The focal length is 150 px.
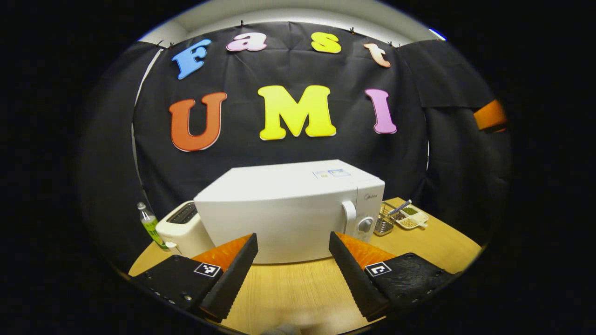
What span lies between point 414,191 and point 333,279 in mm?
906

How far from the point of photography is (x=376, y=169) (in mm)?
695

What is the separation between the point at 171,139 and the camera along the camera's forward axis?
0.476 m

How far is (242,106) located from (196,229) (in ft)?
1.802

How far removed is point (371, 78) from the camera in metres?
0.610

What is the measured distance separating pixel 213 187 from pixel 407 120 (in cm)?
100.9

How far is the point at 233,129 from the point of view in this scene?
56.2 centimetres

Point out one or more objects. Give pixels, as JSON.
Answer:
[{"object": "wooden bench", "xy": [298, 291]}]

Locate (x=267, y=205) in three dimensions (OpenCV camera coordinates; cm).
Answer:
(-5.2, 7.2, 25.0)

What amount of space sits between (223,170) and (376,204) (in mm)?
570

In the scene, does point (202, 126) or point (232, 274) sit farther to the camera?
point (202, 126)

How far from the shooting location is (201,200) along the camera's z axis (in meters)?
0.229

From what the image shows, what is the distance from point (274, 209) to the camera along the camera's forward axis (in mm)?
254

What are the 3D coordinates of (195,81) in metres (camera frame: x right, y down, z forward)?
(-0.481, -0.473, 0.457)

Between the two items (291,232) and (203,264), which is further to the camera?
(291,232)

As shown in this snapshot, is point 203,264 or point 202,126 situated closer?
point 203,264

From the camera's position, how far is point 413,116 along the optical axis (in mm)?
671

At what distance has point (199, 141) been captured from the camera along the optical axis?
52.4 centimetres
